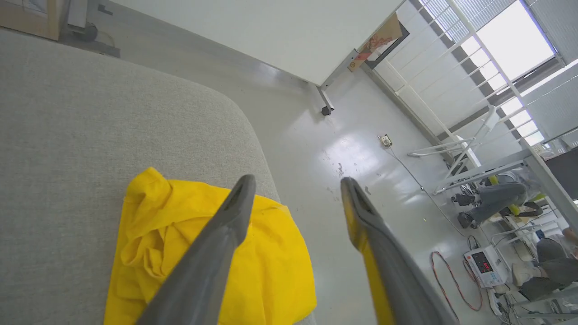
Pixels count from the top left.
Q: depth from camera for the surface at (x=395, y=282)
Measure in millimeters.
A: I'd say 61 millimeters.
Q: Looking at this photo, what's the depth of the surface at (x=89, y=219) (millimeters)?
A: I'd say 175 millimeters.
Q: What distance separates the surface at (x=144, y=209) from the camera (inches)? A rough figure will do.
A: 7 inches or so.
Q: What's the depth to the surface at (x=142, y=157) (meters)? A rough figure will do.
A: It's roughly 0.23 meters from the lens.
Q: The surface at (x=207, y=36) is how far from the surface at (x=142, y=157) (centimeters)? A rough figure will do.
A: About 90 centimeters, straight-line.
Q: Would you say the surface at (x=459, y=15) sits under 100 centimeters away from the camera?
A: No.
